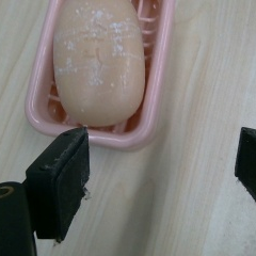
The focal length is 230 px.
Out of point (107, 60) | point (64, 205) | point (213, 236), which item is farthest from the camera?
point (213, 236)

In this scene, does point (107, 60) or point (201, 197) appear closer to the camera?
point (107, 60)

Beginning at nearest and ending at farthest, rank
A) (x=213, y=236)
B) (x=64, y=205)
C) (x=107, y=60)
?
(x=64, y=205) < (x=107, y=60) < (x=213, y=236)

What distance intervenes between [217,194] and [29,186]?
0.441 ft

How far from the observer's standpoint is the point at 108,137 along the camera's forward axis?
0.14 metres

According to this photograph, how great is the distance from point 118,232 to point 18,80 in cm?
14.3

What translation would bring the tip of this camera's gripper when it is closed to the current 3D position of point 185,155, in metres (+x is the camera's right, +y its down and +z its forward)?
(0.025, 0.014, 0.056)

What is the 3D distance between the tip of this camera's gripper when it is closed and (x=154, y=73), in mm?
53

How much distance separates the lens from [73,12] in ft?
0.48

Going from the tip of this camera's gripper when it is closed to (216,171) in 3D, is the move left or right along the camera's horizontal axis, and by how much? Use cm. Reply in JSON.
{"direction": "right", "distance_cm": 4.6}

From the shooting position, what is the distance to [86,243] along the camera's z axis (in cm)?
16.8

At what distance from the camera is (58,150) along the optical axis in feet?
0.26

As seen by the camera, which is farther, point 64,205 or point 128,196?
point 128,196

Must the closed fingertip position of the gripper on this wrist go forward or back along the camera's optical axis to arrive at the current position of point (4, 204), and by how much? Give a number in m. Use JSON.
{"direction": "back", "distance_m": 0.049}

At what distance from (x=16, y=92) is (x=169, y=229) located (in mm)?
159

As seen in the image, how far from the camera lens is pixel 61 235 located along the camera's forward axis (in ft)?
0.24

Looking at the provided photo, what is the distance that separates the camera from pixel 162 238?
162mm

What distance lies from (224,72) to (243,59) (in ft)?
0.06

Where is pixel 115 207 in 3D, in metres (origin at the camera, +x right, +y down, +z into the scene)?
(-0.009, 0.058, 0.169)

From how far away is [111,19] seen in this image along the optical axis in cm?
14.1

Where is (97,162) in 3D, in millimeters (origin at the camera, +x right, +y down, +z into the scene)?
(-22, 26, 175)

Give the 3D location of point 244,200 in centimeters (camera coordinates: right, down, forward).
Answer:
(8.3, 5.1, 15.8)

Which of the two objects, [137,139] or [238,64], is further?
[238,64]

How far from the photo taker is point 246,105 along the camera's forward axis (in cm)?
16.6

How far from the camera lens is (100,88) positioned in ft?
0.45

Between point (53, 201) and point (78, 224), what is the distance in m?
0.11
